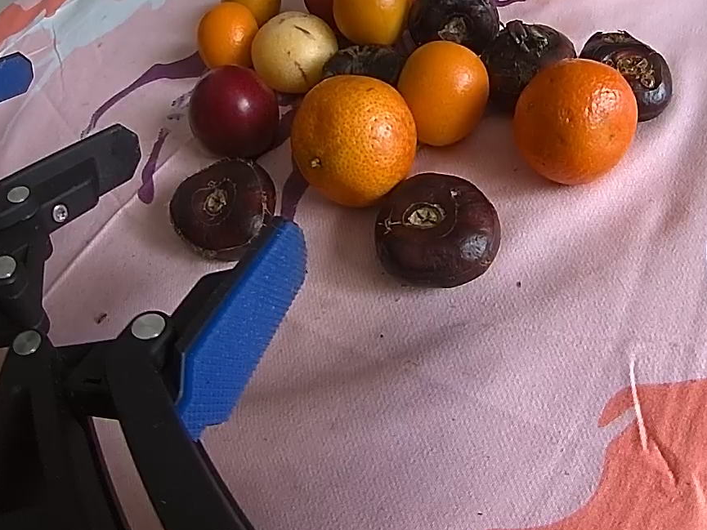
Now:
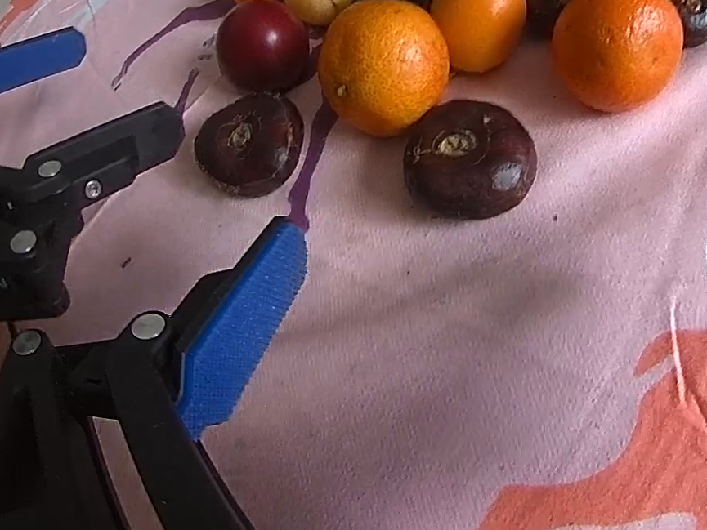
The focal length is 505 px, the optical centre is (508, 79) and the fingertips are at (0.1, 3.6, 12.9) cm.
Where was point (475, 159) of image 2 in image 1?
[443, 231]
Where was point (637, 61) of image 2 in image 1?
[595, 139]
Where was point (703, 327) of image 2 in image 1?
[661, 381]
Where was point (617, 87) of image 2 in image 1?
[576, 164]
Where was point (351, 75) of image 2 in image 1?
[326, 149]
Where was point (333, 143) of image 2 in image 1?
[304, 210]
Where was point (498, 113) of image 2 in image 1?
[463, 186]
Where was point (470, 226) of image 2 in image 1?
[439, 293]
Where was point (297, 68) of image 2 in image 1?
[268, 135]
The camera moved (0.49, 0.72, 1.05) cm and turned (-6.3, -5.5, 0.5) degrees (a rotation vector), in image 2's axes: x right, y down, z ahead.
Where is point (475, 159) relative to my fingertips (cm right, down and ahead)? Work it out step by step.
In image 1: (443, 231)
Lens distortion: small
Without the rotation = (443, 231) rotated by (6.3, 5.5, -0.5) degrees = (494, 172)
Parallax in x = 494 − 475 = 19 px
Pixels from centre = 494 − 508 = -14 px
Depth = (focal length × move right − pixels from centre × move ahead) ÷ parallax = (505 × 0.49 − (-14) × 1.05) ÷ 19 = (247.45 − (-14.7)) ÷ 19 = 262.15 ÷ 19 = 13.8 cm
Right of the camera = (x − centre x) × depth ÷ focal length = (475 − 508) × 13.8 ÷ 505 = -0.9 cm
Down from the camera = (y − centre y) × depth ÷ focal length = (159 − 79) × 13.8 ÷ 505 = 2.2 cm
Offset = (right, down, depth) − fingertips = (-0.9, 2.2, 13.8) − (0.1, 3.6, 12.9) = (-1.0, -1.4, 0.9) cm
Between the fingers? maybe
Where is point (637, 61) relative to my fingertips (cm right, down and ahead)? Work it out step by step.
In image 1: (595, 139)
Lens distortion: small
Without the rotation = (595, 139) rotated by (6.3, 5.5, -0.5) degrees = (645, 83)
Parallax in y = 83 − 61 = 22 px
Pixels from centre = 83 − 79 = 4 px
Depth = (focal length × move down − pixels from centre × move ahead) ÷ parallax = (505 × 0.72 − 4 × 1.05) ÷ 22 = (363.6 − 4.2) ÷ 22 = 359.4 ÷ 22 = 16.3 cm
Right of the camera = (x − centre x) × depth ÷ focal length = (637 − 508) × 16.3 ÷ 505 = 4.2 cm
Down from the camera = (y − centre y) × depth ÷ focal length = (61 − 79) × 16.3 ÷ 505 = -0.6 cm
Offset = (right, down, depth) − fingertips = (4.2, -0.6, 16.3) − (0.1, 3.6, 12.9) = (4.1, -4.2, 3.4) cm
Between the fingers? no
